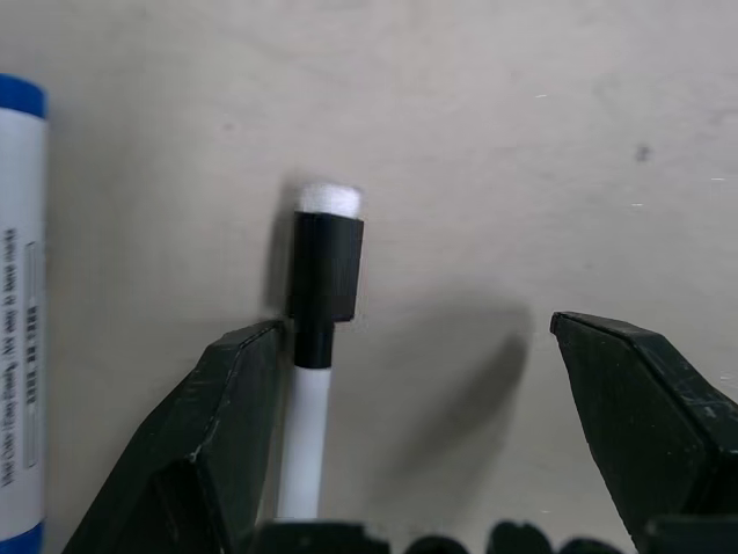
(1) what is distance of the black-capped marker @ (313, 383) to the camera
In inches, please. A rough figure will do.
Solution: About 4 inches.
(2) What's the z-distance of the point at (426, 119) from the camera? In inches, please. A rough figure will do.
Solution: 4 inches from the camera.
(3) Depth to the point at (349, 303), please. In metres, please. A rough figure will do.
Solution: The camera is 0.11 metres from the point at (349, 303).
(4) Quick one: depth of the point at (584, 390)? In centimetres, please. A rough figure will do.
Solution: Roughly 9 centimetres.
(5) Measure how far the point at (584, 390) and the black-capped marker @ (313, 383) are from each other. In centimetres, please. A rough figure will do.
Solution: About 6 centimetres apart.
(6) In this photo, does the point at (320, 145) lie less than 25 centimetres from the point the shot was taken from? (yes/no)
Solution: Yes.
